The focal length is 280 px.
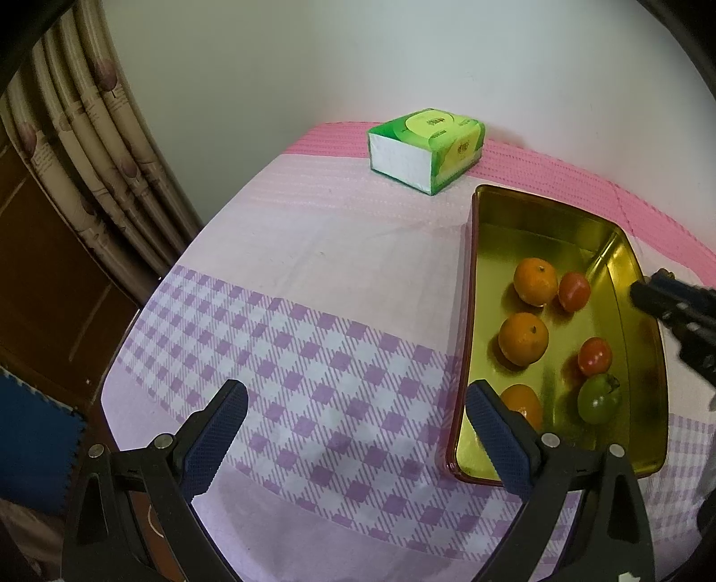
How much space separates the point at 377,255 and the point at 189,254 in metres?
0.23

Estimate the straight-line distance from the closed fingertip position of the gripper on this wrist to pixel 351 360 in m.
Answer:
0.06

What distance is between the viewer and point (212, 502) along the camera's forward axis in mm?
142

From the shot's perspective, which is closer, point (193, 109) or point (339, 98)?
point (339, 98)

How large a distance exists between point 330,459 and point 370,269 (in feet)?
0.51

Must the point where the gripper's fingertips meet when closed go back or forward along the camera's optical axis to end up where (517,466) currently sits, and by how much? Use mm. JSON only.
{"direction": "back", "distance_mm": 70}

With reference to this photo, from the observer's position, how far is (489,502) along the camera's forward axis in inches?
4.99

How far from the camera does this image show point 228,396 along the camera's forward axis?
8.9cm

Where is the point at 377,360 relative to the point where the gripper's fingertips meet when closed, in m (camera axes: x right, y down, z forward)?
(0.015, 0.005, 0.060)

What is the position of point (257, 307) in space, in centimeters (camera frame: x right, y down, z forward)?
(-8.6, 0.3, 22.9)

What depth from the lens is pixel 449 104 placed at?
34.6cm

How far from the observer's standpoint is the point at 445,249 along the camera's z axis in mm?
240

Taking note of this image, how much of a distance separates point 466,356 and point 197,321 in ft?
0.76

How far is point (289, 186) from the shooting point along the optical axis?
0.33 metres

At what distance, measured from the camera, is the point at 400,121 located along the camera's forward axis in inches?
10.81

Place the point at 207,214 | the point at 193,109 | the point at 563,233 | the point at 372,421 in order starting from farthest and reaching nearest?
the point at 207,214, the point at 193,109, the point at 563,233, the point at 372,421

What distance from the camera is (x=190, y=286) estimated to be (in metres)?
0.26

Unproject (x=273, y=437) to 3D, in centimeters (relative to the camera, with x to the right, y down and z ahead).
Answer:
(-5.7, 9.2, 16.7)

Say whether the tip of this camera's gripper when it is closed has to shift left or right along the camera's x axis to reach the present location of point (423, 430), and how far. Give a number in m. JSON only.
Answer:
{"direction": "right", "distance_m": 0.044}

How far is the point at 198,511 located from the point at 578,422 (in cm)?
29.1

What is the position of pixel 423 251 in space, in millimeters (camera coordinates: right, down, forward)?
(60, -47, 242)

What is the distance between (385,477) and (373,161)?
1.080 feet

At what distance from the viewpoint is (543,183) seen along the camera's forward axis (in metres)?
0.29

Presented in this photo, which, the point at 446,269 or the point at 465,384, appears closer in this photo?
the point at 465,384

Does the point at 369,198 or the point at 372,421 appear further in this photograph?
the point at 369,198

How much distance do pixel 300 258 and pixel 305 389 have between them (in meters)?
0.12

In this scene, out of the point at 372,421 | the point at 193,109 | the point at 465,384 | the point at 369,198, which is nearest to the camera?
the point at 465,384
